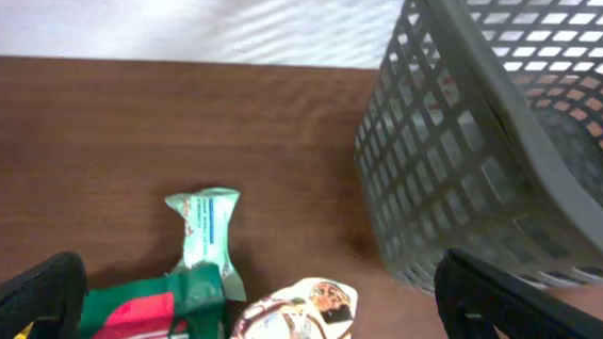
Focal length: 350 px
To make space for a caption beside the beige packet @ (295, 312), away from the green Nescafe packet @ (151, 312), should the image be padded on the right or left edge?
Right
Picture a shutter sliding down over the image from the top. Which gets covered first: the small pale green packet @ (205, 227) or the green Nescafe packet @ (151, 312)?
The small pale green packet
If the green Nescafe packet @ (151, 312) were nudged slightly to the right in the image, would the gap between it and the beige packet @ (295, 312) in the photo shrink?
Yes
